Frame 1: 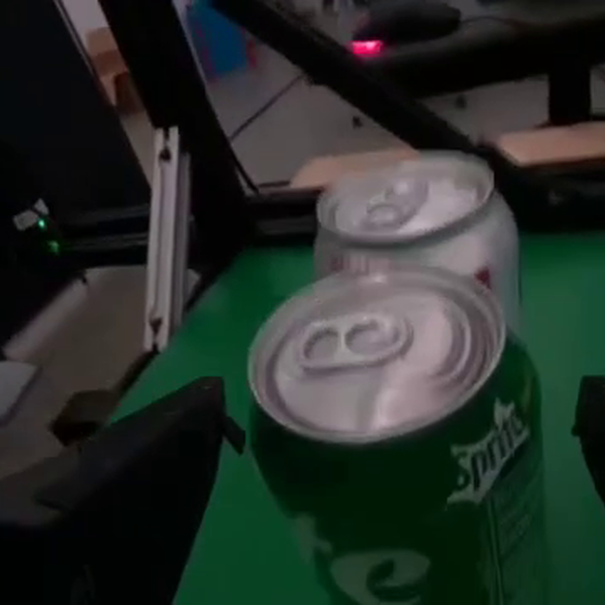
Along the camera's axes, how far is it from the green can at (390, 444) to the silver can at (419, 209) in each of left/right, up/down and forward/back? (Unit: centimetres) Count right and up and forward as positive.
1.5, 5.2, 7.3
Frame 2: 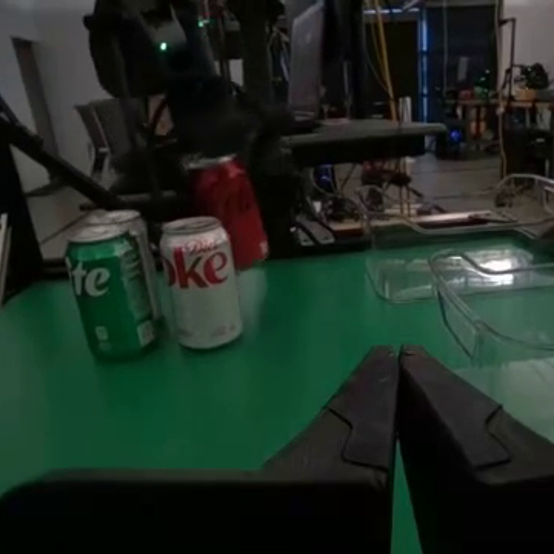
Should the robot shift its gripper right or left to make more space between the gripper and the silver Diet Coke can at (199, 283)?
right
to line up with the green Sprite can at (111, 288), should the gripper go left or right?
left
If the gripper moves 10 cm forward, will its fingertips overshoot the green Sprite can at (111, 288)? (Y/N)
N
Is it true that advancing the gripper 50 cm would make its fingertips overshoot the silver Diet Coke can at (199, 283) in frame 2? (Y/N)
Y
